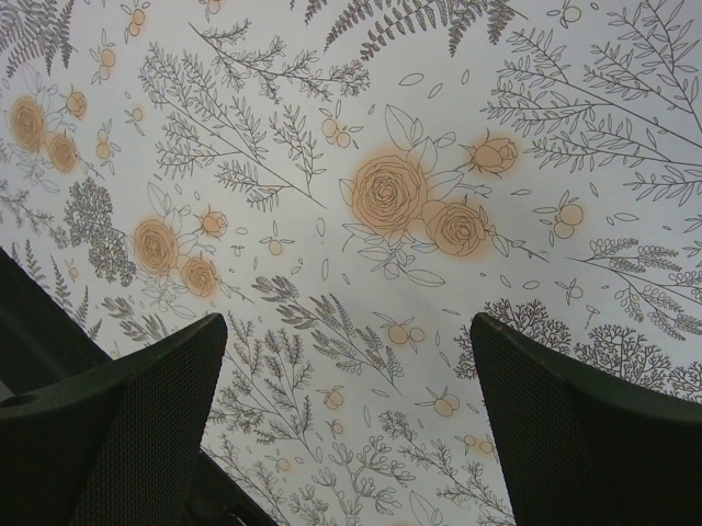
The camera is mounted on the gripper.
- What's the depth to the spot at 131,328 in inches? No need to be exact.
= 13
- I need to know: is the spot at 565,362 nearer the camera than the spot at 429,418 is?
= Yes
- Along the viewing direction, how far away is the spot at 206,26 in inches? No need to be exact.
= 10
- Can you tell how far the spot at 187,93 is from the camera in inches? No need to be exact.
= 10
- I need the actual distance from the spot at 419,161 to the spot at 206,26, not the on-screen one. Give it in inches. No need to be exact.
= 6
- The spot at 419,161: less than 6 inches from camera?
= No
- The spot at 341,180 is how far from the camera in inches? No need to be exact.
= 9
